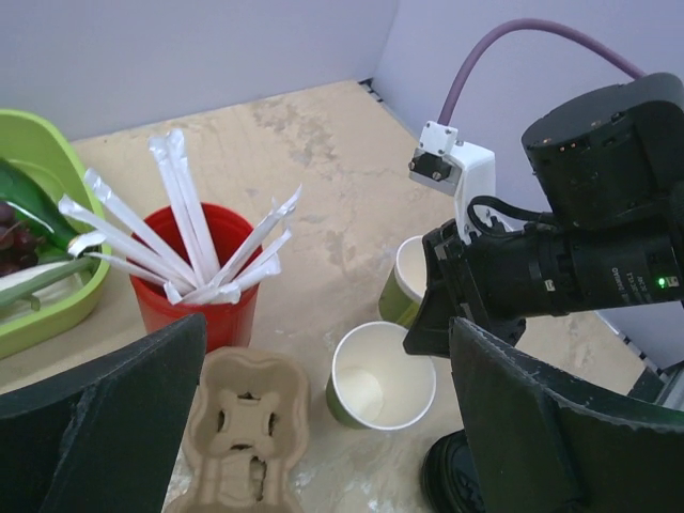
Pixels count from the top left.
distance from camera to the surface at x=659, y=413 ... 7 cm.
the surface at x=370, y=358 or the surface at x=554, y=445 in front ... The surface at x=554, y=445.
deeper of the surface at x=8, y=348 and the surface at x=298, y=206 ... The surface at x=298, y=206.
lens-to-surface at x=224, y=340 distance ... 37 cm.
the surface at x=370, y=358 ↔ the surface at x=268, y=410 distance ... 11 cm.
